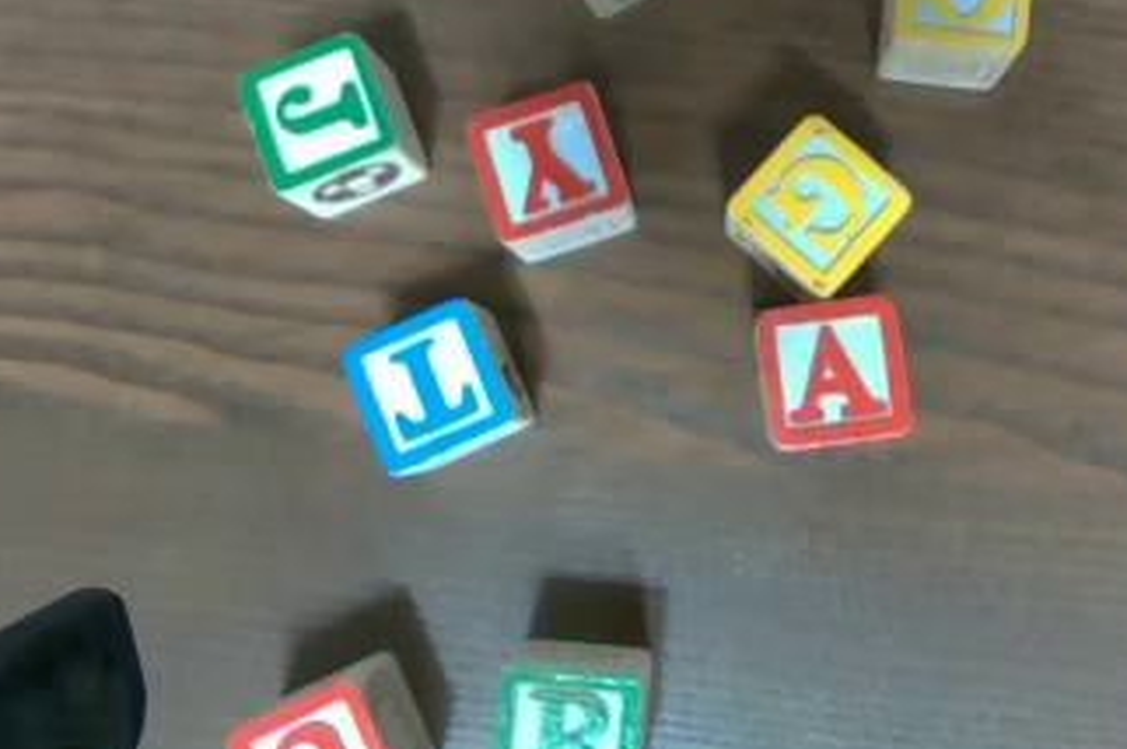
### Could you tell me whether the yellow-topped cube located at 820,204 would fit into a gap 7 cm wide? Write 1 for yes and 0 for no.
1

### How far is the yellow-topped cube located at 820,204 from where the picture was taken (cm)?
24.8 cm

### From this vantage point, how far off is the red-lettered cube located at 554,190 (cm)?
25.0 cm

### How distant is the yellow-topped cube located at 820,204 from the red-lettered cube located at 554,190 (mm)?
58 mm

